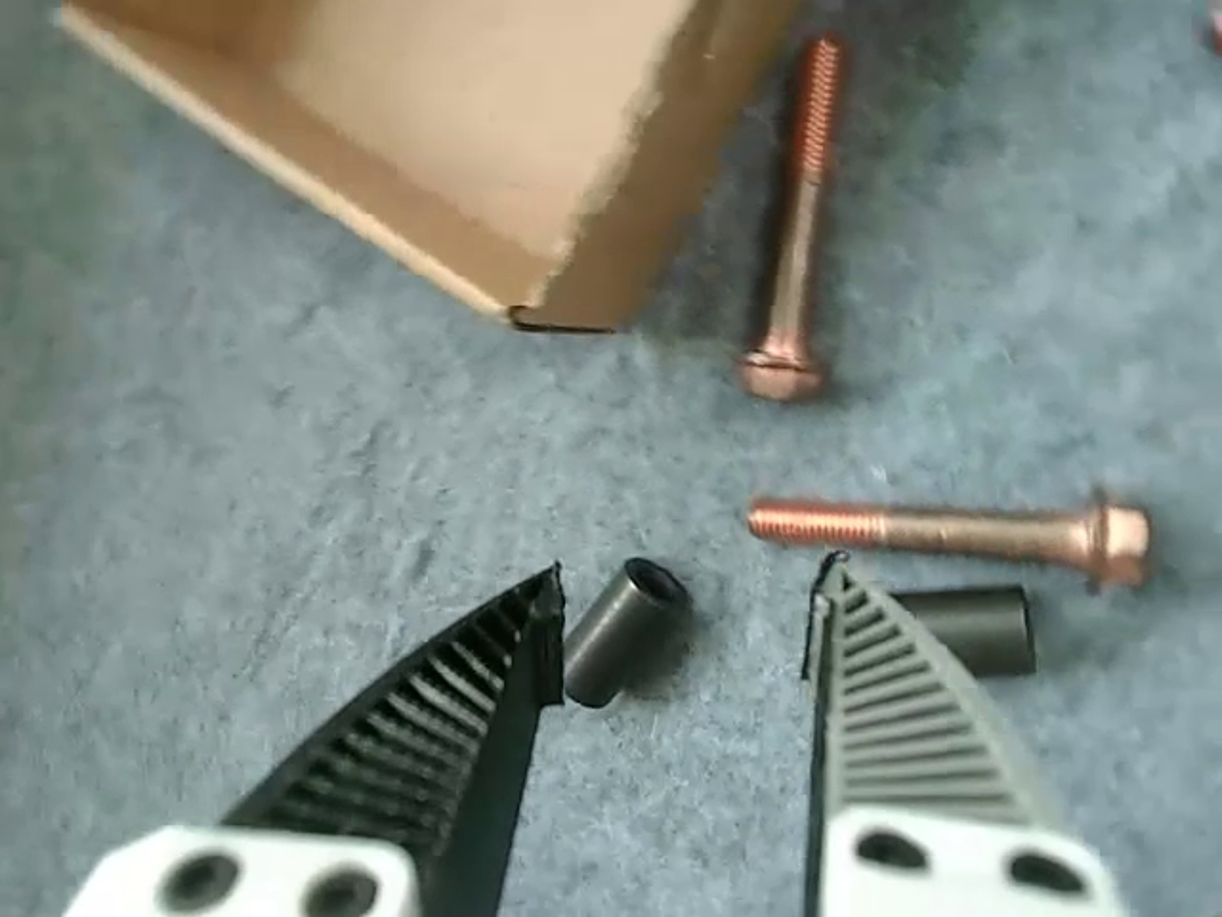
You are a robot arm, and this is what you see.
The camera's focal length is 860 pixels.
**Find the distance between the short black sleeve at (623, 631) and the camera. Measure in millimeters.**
Maybe 195 millimeters.

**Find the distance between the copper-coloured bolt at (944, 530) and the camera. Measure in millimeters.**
Maybe 168 millimeters.

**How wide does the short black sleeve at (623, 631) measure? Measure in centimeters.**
It's about 1.8 centimeters across.

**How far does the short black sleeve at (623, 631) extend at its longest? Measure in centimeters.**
About 3.8 centimeters.

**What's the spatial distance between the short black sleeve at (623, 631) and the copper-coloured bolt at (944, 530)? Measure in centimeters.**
Just about 7.2 centimeters.

